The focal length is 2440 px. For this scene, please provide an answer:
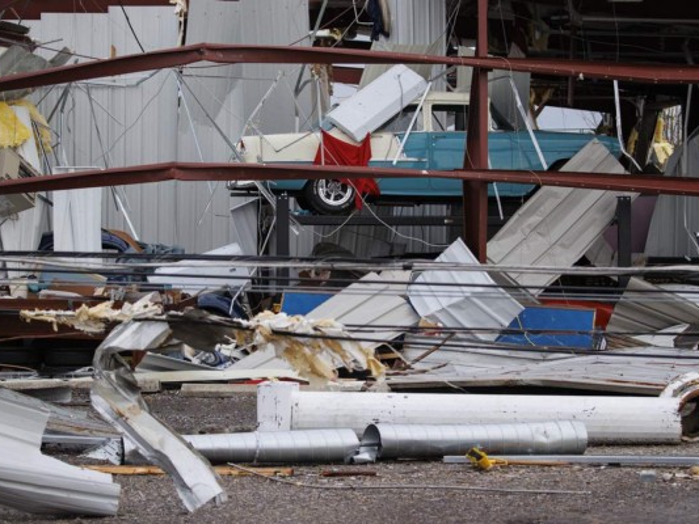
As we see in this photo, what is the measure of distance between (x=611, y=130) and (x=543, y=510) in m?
34.1

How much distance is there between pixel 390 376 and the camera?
25.0 metres

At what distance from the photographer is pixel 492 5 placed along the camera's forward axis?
143 ft

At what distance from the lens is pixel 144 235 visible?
4160cm

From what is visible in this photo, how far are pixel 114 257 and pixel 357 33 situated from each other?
3167 centimetres

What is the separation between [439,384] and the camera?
2419 centimetres

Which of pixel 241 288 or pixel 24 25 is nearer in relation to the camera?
pixel 241 288

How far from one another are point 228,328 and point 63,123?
2816 cm

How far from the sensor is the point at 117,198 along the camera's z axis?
3995 centimetres

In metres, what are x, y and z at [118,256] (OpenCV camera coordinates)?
(-1.56, -0.04, 16.45)

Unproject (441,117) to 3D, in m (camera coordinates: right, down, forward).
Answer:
(1.46, -2.30, 38.83)

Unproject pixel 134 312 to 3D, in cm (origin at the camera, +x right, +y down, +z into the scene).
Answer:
(-118, 28, 1337)

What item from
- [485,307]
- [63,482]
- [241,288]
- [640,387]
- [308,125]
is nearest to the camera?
[63,482]

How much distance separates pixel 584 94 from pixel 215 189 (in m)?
13.3

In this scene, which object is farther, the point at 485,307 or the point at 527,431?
the point at 485,307

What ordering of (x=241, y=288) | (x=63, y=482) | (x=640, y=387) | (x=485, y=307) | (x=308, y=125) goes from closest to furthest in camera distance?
1. (x=63, y=482)
2. (x=241, y=288)
3. (x=640, y=387)
4. (x=485, y=307)
5. (x=308, y=125)

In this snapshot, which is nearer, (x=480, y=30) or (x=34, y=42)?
(x=480, y=30)

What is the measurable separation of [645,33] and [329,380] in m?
33.2

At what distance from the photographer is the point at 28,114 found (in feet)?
124

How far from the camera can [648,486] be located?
16397 mm

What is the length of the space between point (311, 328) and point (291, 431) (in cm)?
459

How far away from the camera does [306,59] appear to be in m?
24.3

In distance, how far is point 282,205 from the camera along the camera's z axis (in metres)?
33.4
